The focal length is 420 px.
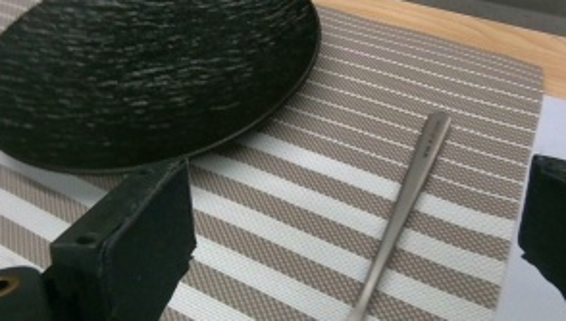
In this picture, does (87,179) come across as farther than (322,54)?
No

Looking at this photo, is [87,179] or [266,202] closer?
[266,202]

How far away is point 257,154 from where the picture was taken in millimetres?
230

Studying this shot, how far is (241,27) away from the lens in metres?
0.283

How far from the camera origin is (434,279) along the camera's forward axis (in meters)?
0.178

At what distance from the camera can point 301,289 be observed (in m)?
0.182

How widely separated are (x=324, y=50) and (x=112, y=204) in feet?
0.743

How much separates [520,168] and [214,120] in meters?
0.163

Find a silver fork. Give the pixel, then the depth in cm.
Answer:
(397, 208), 19.6 cm

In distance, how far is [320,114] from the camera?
0.801 ft

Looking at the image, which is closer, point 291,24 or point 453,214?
point 453,214

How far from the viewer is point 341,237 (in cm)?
19.4

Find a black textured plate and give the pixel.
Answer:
(153,54)

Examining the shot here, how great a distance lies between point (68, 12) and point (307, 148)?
204mm

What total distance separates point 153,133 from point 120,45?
96mm

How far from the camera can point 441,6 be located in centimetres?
131.1

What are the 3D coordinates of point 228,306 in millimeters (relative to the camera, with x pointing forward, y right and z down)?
(181, -23, 62)

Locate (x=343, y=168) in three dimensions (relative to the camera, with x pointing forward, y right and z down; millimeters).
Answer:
(219, 32, 4)

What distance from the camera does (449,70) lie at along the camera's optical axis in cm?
25.9
